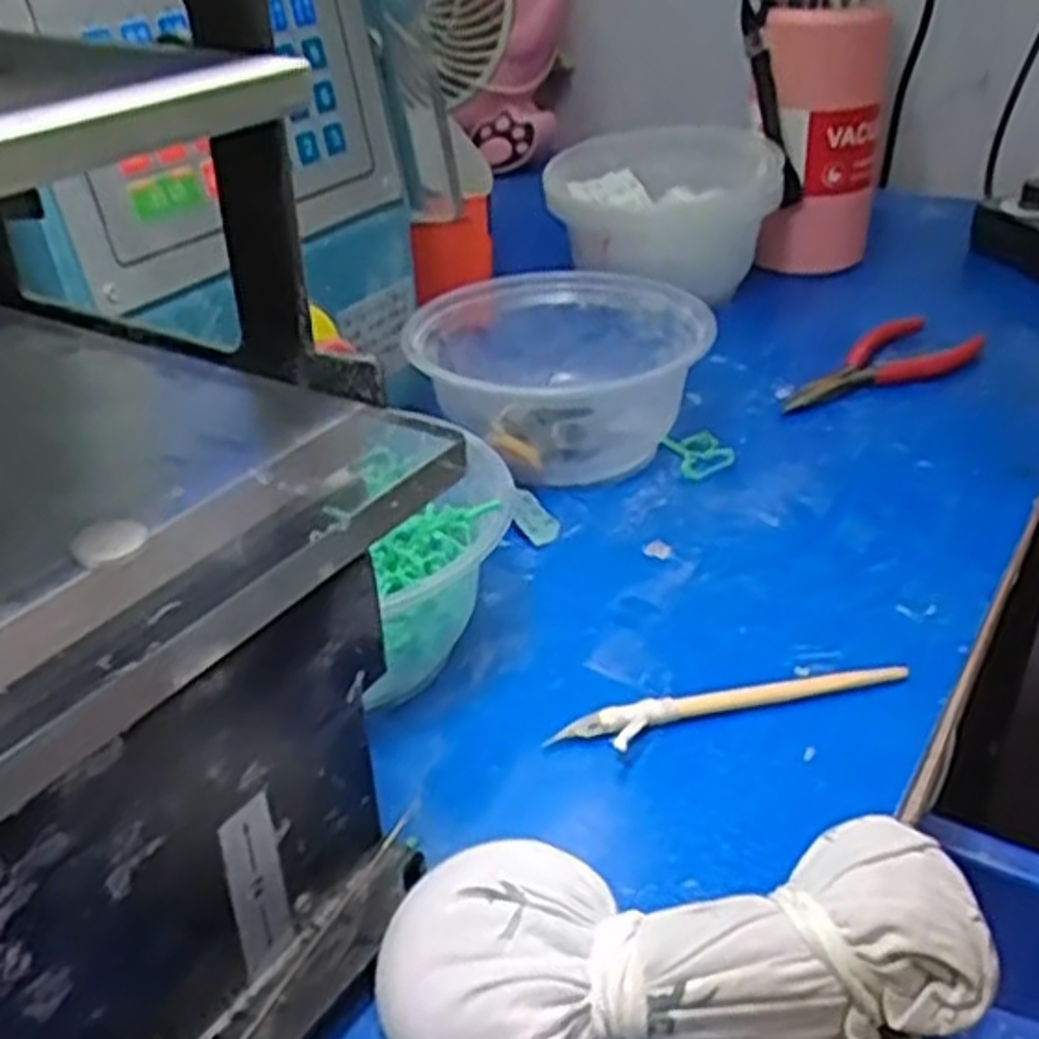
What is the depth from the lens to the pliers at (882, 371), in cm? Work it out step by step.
Edges: (783, 398), (983, 348)
Real span across the view ~ 10.6 cm
Span in the image = sqrt((983 - 783)**2 + (398 - 348)**2) = 206 px
Focal length ~ 1110 px
Distance from the camera = focal length * real span / span in the image = 1110 * 10.6 / 206 = 57.1 cm
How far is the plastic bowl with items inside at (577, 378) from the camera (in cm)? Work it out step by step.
Edges: (400, 342), (713, 342)
Real span across the view ~ 14.4 cm
Span in the image = 713 - 400 = 313 px
Distance from the camera = focal length * real span / span in the image = 1110 * 14.4 / 313 = 51.1 cm
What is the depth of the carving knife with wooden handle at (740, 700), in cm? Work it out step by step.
Edges: (543, 745), (905, 668)
Real span across the view ~ 12.0 cm
Span in the image = sqrt((905 - 543)**2 + (745 - 668)**2) = 370 px
Distance from the camera = focal length * real span / span in the image = 1110 * 12.0 / 370 = 36.0 cm
